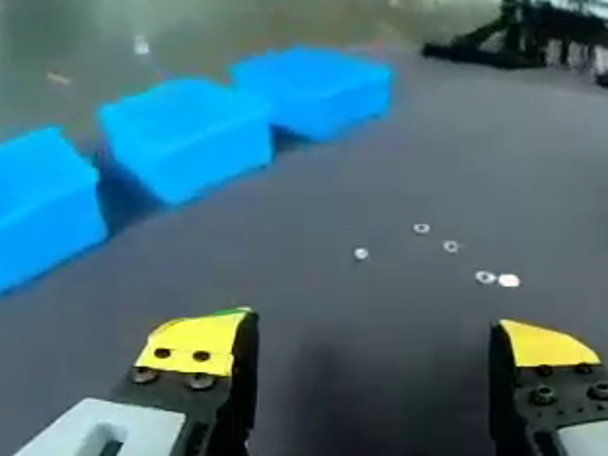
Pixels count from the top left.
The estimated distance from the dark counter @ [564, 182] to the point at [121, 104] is 42.8 cm.
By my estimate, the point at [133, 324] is 21.7 cm from the camera.
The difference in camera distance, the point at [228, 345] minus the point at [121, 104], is -29.7 cm.
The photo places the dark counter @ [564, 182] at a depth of 29.3 cm.
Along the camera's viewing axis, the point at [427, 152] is 35.8 cm out.
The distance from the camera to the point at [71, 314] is 22.2 cm.
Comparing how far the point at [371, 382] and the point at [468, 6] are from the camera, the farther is the point at [468, 6].
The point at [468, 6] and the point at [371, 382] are 112.1 cm apart.
